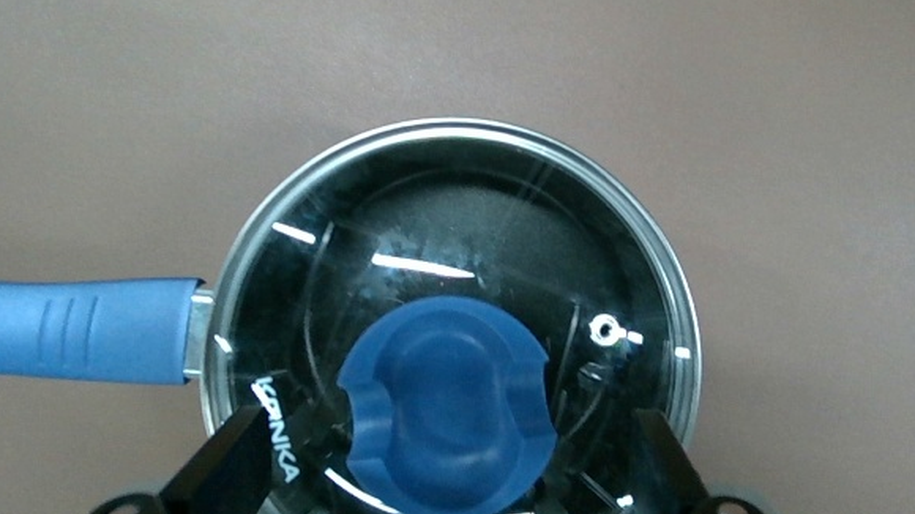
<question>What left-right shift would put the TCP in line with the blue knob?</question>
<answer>left: 1 mm</answer>
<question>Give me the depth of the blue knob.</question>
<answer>164 mm</answer>
